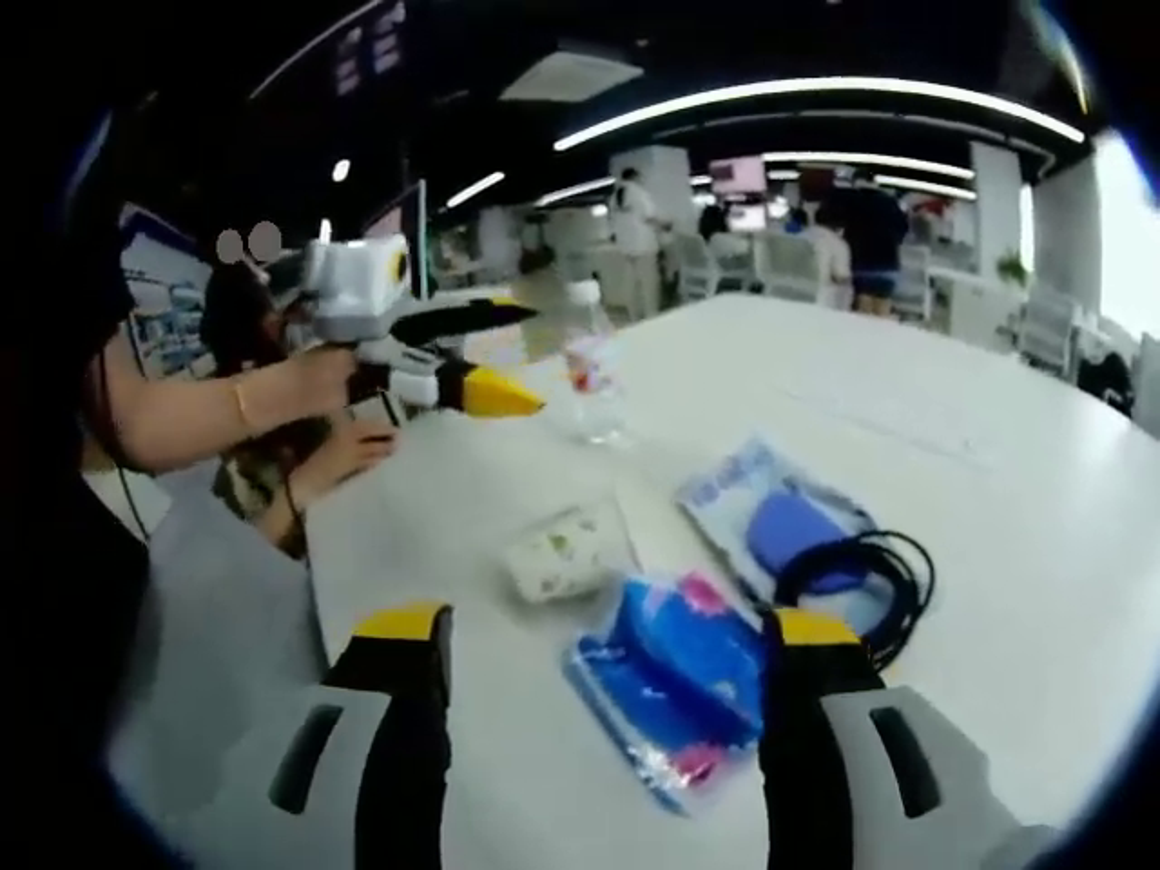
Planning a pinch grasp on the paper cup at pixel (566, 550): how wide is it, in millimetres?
55 millimetres
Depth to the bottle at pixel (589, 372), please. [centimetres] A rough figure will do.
39 centimetres
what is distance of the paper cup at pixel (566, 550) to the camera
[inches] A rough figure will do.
9 inches
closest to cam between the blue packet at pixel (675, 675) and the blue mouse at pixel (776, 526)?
The blue packet
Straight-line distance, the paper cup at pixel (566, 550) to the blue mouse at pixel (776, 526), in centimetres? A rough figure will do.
16 centimetres
